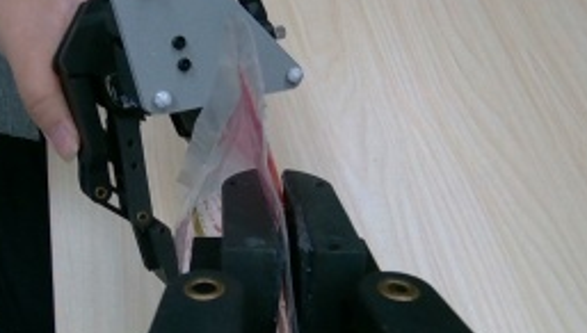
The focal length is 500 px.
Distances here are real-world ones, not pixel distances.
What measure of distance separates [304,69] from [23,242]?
0.28 m

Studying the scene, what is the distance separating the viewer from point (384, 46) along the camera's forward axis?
1.476ft

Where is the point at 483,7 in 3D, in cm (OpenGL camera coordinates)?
(17.2, 14.6, -48.4)

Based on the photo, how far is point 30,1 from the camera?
0.692 feet

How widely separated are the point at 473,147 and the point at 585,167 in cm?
8.9

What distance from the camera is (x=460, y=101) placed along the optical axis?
1.429 feet

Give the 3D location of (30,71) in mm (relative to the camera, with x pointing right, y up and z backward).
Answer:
(-113, 41, -202)

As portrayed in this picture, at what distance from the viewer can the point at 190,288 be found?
70 millimetres

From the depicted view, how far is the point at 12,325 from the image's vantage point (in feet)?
1.23

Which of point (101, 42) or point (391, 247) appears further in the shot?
point (391, 247)

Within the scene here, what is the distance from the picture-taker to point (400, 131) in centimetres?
41.5

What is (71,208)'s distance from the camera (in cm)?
34.8

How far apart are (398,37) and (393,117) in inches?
3.29

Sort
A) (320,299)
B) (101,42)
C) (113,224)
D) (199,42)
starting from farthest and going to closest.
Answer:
1. (113,224)
2. (101,42)
3. (199,42)
4. (320,299)

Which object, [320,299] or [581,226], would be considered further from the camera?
[581,226]

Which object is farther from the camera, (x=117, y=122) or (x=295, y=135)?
(x=295, y=135)

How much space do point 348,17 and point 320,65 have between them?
0.197 ft

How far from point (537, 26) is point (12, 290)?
0.52 metres

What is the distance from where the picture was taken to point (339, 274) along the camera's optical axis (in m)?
0.08

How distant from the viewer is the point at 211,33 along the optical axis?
16.7 cm

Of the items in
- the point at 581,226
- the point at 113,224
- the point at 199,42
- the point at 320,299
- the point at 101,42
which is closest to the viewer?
the point at 320,299

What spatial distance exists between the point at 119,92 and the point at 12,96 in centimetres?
101.4

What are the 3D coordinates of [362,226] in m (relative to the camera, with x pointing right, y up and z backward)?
(0.049, -0.045, -0.375)
